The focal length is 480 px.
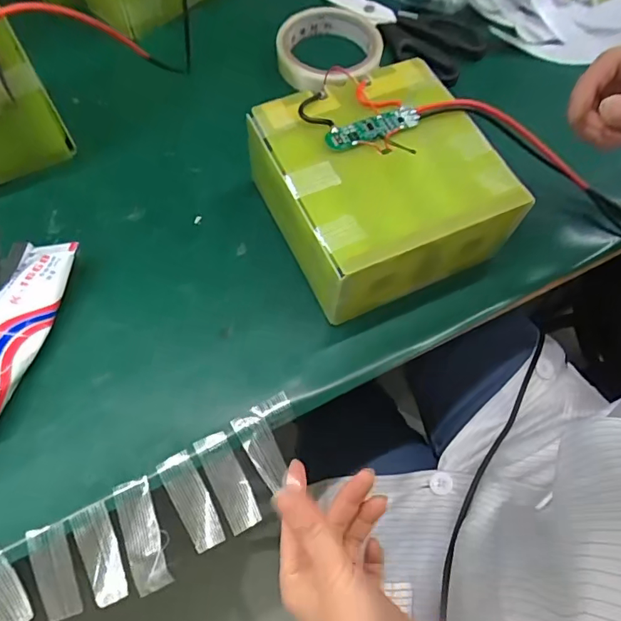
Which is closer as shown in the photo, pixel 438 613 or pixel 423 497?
pixel 438 613

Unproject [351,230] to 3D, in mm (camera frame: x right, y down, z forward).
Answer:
(25, -48, 291)

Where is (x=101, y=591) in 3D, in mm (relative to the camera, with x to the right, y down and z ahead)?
(-117, 157, 270)

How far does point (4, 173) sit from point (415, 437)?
45.3cm

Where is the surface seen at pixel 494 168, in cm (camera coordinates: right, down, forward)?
(12.0, -9.3, 31.5)

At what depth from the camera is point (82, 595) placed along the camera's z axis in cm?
27.1

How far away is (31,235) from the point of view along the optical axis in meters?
0.36

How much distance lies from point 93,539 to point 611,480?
1.130 ft

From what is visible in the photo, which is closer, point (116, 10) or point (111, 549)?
point (111, 549)

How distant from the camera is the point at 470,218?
299 millimetres

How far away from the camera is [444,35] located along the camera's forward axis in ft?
1.57

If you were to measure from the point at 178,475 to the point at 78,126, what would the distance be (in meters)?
0.33

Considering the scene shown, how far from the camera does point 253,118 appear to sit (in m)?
0.32

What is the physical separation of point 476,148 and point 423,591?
0.34 m

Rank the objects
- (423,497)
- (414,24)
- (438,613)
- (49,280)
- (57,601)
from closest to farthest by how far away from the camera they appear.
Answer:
(57,601) < (49,280) < (438,613) < (423,497) < (414,24)

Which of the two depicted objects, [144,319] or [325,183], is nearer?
[325,183]

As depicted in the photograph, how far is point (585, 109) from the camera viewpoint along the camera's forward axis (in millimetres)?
288

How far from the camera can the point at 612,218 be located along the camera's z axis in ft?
1.31

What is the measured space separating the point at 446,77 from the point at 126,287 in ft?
1.15

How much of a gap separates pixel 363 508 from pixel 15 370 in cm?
23.5

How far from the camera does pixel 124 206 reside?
14.73 inches

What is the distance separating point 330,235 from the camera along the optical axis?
28.8cm

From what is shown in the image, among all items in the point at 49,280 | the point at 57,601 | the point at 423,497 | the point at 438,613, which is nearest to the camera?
the point at 57,601
